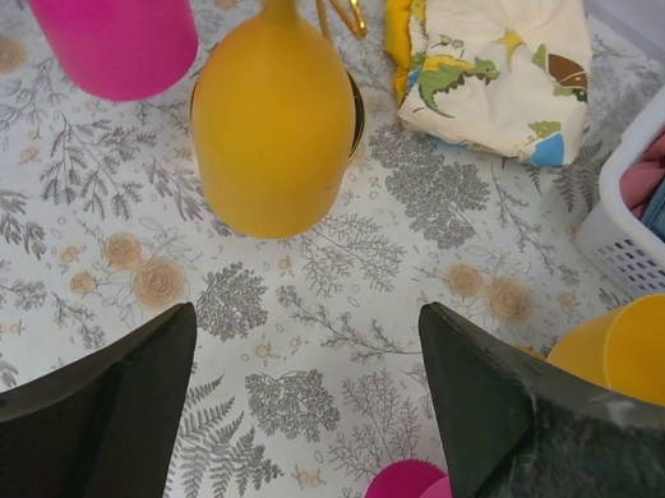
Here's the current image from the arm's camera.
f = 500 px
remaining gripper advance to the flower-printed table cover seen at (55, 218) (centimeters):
19.4
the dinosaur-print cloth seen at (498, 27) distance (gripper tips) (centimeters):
41.7
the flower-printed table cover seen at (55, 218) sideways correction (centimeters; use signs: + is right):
-20.6
